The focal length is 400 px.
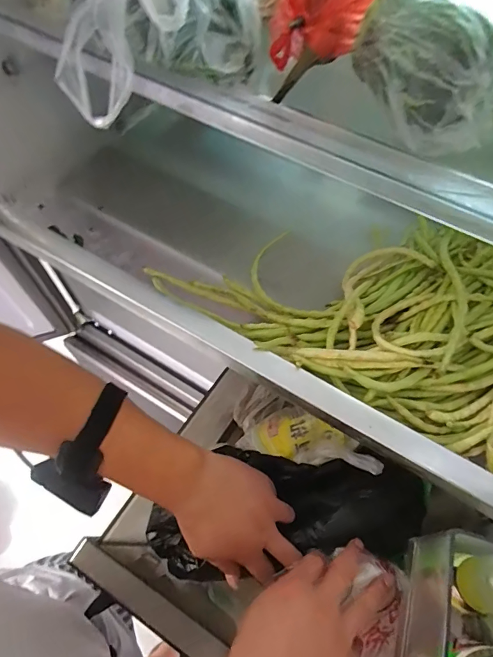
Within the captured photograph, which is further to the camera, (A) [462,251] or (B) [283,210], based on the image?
(B) [283,210]

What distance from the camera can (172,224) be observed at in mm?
627

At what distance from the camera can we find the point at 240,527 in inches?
14.85

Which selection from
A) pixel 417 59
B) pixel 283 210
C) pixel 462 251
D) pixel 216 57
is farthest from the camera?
pixel 283 210

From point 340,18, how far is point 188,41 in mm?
147

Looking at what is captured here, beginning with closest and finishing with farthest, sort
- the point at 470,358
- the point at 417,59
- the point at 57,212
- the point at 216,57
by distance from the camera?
the point at 417,59 → the point at 216,57 → the point at 470,358 → the point at 57,212

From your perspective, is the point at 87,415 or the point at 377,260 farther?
the point at 377,260

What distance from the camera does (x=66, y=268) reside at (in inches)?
18.67

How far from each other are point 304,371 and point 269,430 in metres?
0.162

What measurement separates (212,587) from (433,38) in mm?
614

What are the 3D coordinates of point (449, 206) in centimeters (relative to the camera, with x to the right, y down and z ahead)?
(14.1, -8.3, 28.0)

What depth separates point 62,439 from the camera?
13.31 inches

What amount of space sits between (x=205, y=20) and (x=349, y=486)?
495mm

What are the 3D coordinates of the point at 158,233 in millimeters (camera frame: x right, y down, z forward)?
(-133, -143, 626)

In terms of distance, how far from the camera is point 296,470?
19.02 inches

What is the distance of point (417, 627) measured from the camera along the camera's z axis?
0.294 m

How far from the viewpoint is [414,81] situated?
0.335 meters

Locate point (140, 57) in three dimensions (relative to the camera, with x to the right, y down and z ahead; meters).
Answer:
(-0.090, -0.232, 0.365)

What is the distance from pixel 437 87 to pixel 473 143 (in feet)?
0.227

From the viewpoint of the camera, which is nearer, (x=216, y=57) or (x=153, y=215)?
(x=216, y=57)

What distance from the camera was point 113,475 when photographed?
0.351 meters

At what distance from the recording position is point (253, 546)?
1.266 ft

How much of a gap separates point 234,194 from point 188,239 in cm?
10.8
